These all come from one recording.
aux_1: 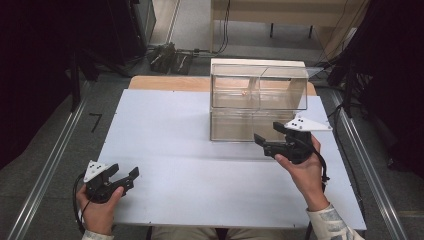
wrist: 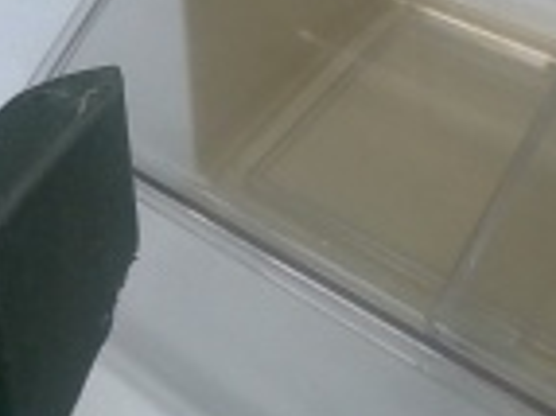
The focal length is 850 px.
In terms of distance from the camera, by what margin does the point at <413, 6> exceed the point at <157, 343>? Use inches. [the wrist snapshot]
3

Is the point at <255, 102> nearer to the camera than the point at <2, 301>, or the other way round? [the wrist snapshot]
point at <2, 301>

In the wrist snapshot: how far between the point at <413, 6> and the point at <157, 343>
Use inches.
7

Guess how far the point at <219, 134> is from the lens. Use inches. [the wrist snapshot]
12

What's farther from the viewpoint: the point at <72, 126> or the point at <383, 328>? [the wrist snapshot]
point at <383, 328>

